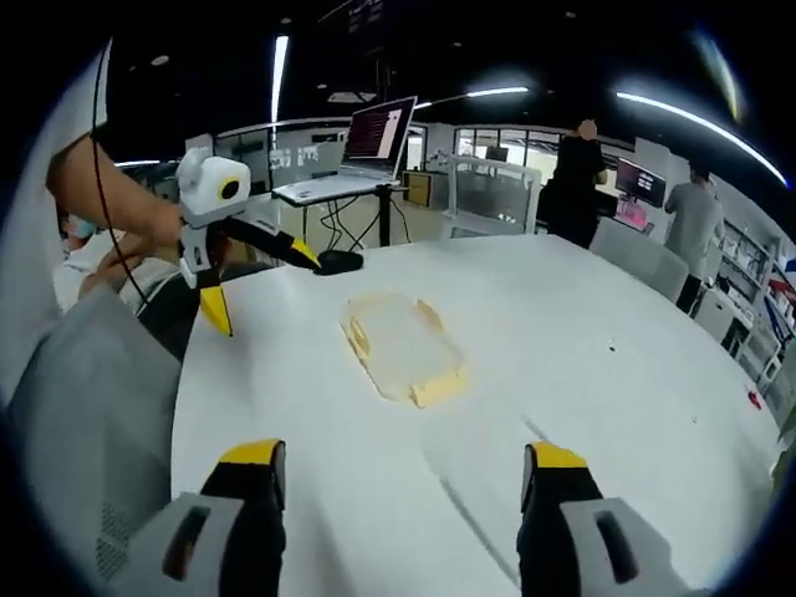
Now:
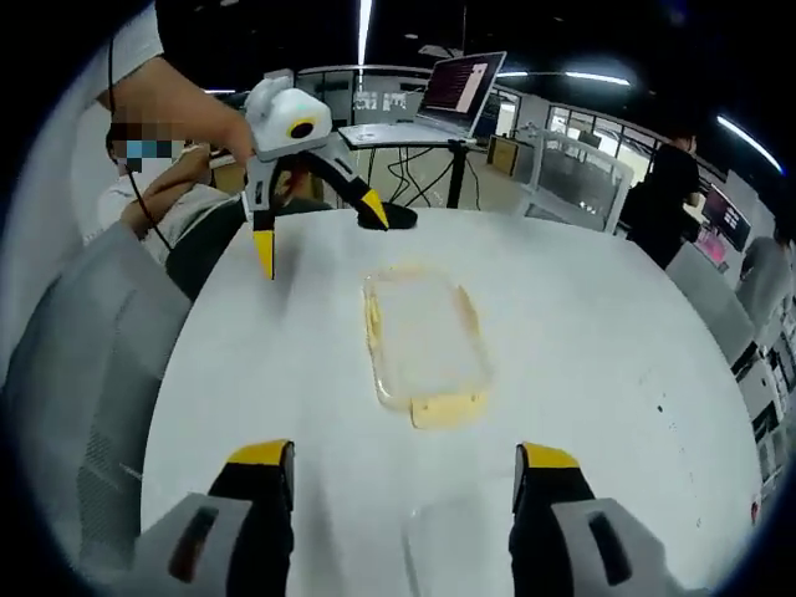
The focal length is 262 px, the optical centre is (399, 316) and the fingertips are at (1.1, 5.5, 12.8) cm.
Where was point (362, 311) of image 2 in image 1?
[344, 337]
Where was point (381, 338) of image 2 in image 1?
[369, 351]
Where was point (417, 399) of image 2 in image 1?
[416, 386]
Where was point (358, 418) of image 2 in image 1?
[370, 413]
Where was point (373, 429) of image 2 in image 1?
[386, 417]
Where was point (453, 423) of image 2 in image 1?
[446, 397]
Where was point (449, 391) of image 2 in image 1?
[435, 375]
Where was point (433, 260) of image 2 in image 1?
[389, 287]
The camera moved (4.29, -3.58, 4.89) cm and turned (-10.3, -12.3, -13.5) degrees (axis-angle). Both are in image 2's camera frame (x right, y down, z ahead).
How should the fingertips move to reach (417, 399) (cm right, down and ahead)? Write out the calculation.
Same point in image 1: (416, 386)
Lens distortion: small
Without the rotation = (416, 386) rotated by (10.3, 12.3, 13.5) degrees = (461, 348)
Disparity in y = 348 - 399 = -51 px
Pixels from centre = 348 - 316 = 32 px
Depth = (focal length × move down - pixels from centre × move ahead) / disparity = (262 × (-3.58) - 32 × 4.89) / (-51) = (-937.96 - 156.48) / (-51) = -1094.44 / (-51) = 21.5 cm
Right of the camera ≈ 1.5 cm
Down from the camera ≈ 7.1 cm
Offset = (right, down, depth) - fingertips = (1.5, 7.1, 21.5) - (1.1, 5.5, 12.8) = (0.4, 1.6, 8.7) cm
Is that point where the fingertips would close? no
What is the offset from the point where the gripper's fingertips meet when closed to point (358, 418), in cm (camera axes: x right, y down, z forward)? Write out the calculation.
Same point in image 1: (370, 413)
Lens distortion: small
Without the rotation = (370, 413) rotated by (10.3, 12.3, 13.5) degrees = (411, 360)
Disparity in y = 360 - 418 = -58 px
Pixels from centre = 360 - 316 = 44 px
Depth = (focal length × move down - pixels from centre × move ahead) / disparity = (262 × (-3.58) - 44 × 4.89) / (-58) = (-937.96 - 215.16) / (-58) = -1153.12 / (-58) = 19.9 cm
Right of the camera ≈ -3.2 cm
Down from the camera ≈ 8.2 cm
Offset = (right, down, depth) - fingertips = (-3.2, 8.2, 19.9) - (1.1, 5.5, 12.8) = (-4.3, 2.7, 7.1) cm
Is that point where the fingertips would close? no
